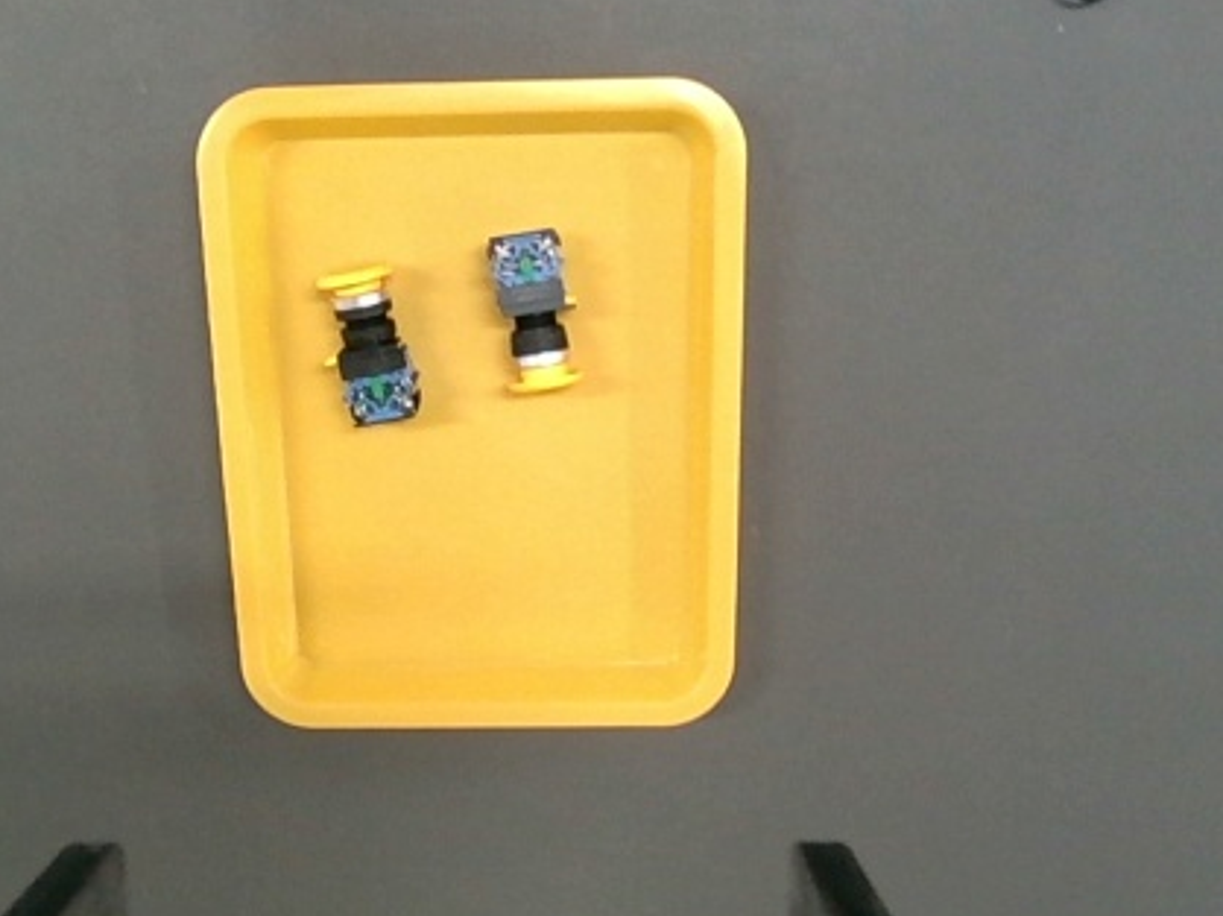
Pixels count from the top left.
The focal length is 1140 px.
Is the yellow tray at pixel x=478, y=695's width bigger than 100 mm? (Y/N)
Y
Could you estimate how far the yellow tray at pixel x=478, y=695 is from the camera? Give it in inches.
Estimated at 24.5 in.
